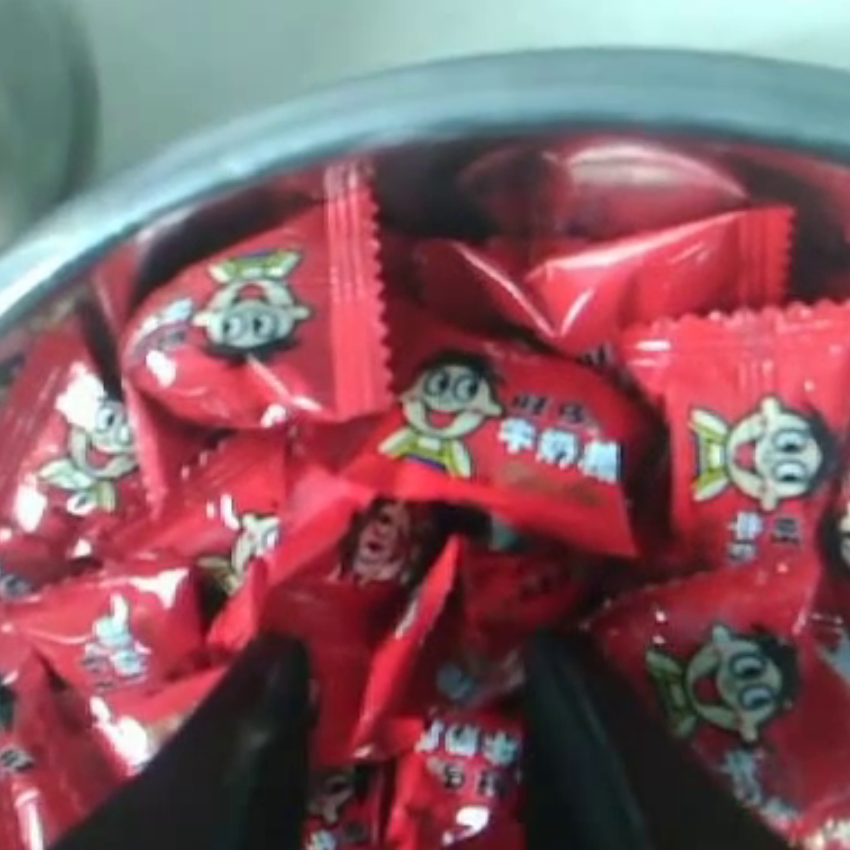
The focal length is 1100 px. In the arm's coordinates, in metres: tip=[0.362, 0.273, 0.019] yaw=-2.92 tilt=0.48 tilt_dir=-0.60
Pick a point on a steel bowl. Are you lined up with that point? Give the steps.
Steel bowl: pixel (419, 120)
Spot straight below the gripper: (454, 680)
Offset right in the image ≈ -0.003 m
Offset up in the image ≈ 0.064 m
Image right, in the arm's axes = (cos(yaw), sin(yaw)) = (cos(-2.92), sin(-2.92)) = (-0.976, -0.220)
Image up, in the arm's axes = (-sin(yaw), cos(yaw)) = (0.220, -0.976)
Move = offset right · image right + offset up · image up = -0.003 · (-0.976, -0.220) + 0.064 · (0.220, -0.976) = (0.017, -0.062) m
New position = tip + move = (0.362, 0.273) + (0.017, -0.062) = (0.379, 0.211) m
Distance to move = √(0.017² + (-0.062)²) = 0.064 m
Lined up (within 0.02 m)? 0.064 ≥ 0.02, so no
